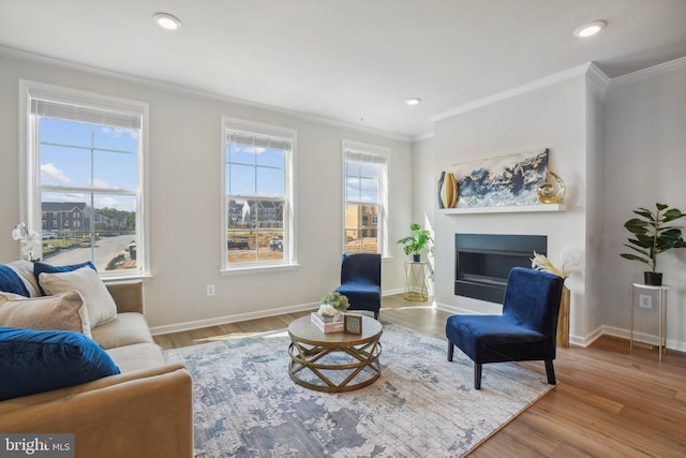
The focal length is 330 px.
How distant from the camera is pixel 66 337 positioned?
108cm

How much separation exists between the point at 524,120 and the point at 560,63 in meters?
0.64

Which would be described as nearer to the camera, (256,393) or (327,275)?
(256,393)

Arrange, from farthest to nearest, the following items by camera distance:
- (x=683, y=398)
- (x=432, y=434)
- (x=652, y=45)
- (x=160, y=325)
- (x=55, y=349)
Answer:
(x=160, y=325)
(x=652, y=45)
(x=683, y=398)
(x=432, y=434)
(x=55, y=349)

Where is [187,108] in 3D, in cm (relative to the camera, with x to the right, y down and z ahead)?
(-175, -135, 368)

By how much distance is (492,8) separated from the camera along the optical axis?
230 cm

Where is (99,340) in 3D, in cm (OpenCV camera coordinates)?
(-153, 70, 206)

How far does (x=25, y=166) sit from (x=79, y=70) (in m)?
1.04

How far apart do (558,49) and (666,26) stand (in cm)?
69

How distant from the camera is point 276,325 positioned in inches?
151

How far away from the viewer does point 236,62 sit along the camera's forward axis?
308 centimetres

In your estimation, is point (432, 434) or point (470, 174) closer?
point (432, 434)

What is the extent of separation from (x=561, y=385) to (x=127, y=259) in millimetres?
4121

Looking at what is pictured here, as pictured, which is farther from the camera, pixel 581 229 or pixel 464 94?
pixel 464 94

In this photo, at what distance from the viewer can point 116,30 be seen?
2.57 m

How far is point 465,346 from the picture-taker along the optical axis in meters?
2.50

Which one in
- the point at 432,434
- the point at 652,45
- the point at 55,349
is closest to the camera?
the point at 55,349

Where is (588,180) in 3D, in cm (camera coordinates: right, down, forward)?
(243, -48, 324)

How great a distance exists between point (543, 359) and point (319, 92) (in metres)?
3.36

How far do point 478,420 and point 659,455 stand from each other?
880mm

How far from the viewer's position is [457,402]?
2.20 m

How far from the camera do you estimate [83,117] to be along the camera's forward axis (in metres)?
3.17

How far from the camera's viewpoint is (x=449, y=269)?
4402 mm
